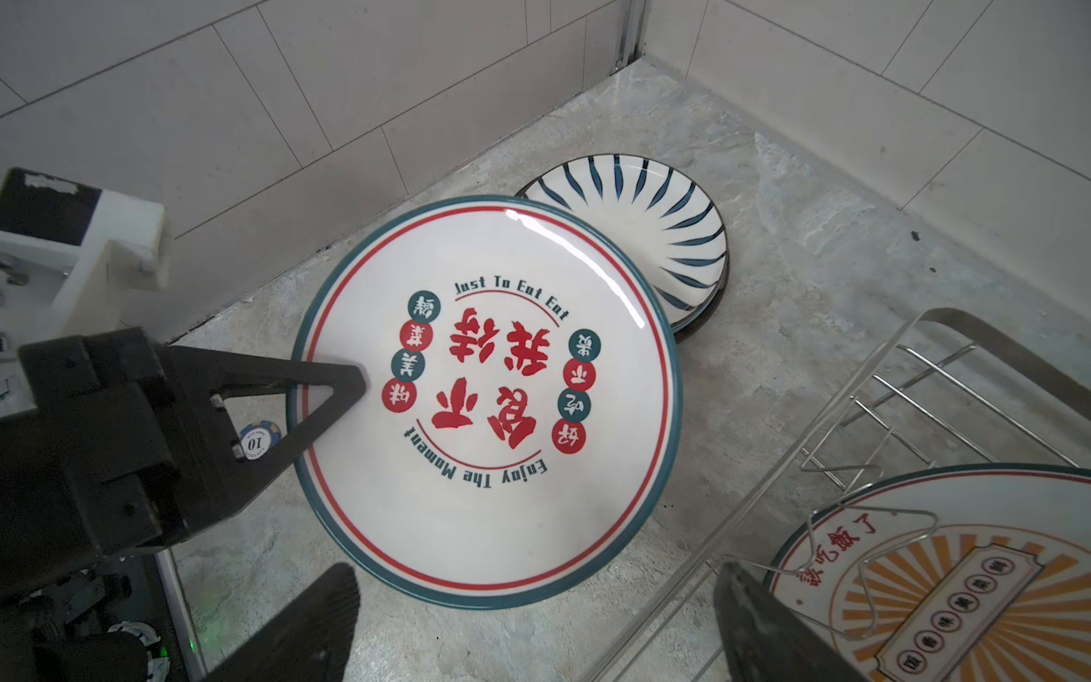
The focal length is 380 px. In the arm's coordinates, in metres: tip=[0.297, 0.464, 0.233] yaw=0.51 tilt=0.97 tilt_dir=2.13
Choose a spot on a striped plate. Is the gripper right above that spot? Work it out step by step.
Striped plate: pixel (638, 200)
Spot straight below the gripper: (543, 585)
Gap right in the image ~ 0.096 m
Gap up in the image ~ 0.317 m
Image right, in the arm's axes = (cos(yaw), sin(yaw)) = (cos(0.51), sin(0.51)) = (0.873, 0.488)
Image up, in the arm's axes = (-sin(yaw), cos(yaw)) = (-0.488, 0.873)
Move = gap right * image right + gap up * image up = 0.096 * (0.873, 0.488) + 0.317 * (-0.488, 0.873) = (-0.071, 0.324) m
Target = tip + move = (0.297, 0.464) + (-0.071, 0.324) = (0.226, 0.788) m
Length of the move = sqrt((-0.071)**2 + 0.324**2) = 0.332 m
Lined up (within 0.02 m)? 0.332 >= 0.02, so no
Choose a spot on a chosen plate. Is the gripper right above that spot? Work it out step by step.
Chosen plate: pixel (486, 477)
Spot straight below the gripper: (543, 585)
Gap right in the image ~ -0.031 m
Gap up in the image ~ 0.049 m
Image right, in the arm's axes = (cos(yaw), sin(yaw)) = (cos(0.51), sin(0.51)) = (0.873, 0.488)
Image up, in the arm's axes = (-sin(yaw), cos(yaw)) = (-0.488, 0.873)
Move = gap right * image right + gap up * image up = -0.031 * (0.873, 0.488) + 0.049 * (-0.488, 0.873) = (-0.051, 0.028) m
Target = tip + move = (0.297, 0.464) + (-0.051, 0.028) = (0.246, 0.492) m
Length of the move = sqrt((-0.051)**2 + 0.028**2) = 0.058 m
Lined up (within 0.02 m)? 0.058 >= 0.02, so no
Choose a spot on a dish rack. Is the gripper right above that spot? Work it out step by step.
Dish rack: pixel (941, 413)
Spot straight below the gripper: (543, 585)
Gap right in the image ~ 0.326 m
Gap up in the image ~ 0.121 m
Image right, in the arm's axes = (cos(yaw), sin(yaw)) = (cos(0.51), sin(0.51)) = (0.873, 0.488)
Image up, in the arm's axes = (-sin(yaw), cos(yaw)) = (-0.488, 0.873)
Move = gap right * image right + gap up * image up = 0.326 * (0.873, 0.488) + 0.121 * (-0.488, 0.873) = (0.226, 0.265) m
Target = tip + move = (0.297, 0.464) + (0.226, 0.265) = (0.523, 0.729) m
Length of the move = sqrt(0.226**2 + 0.265**2) = 0.348 m
Lined up (within 0.02 m)? 0.348 >= 0.02, so no
